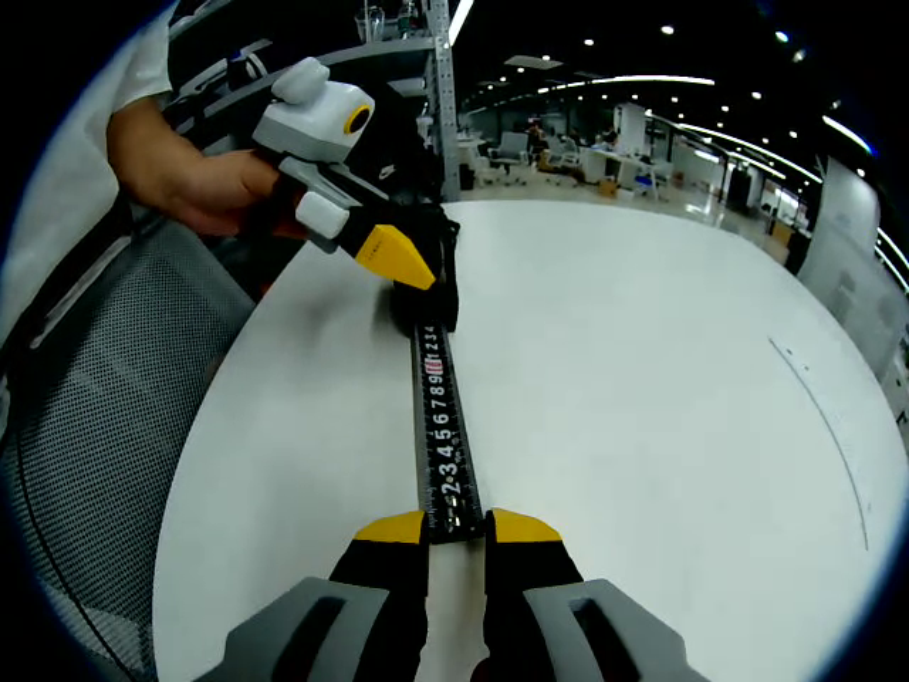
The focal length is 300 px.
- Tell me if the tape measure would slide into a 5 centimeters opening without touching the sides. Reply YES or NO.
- YES.
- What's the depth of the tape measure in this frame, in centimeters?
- Around 11.5 centimeters.
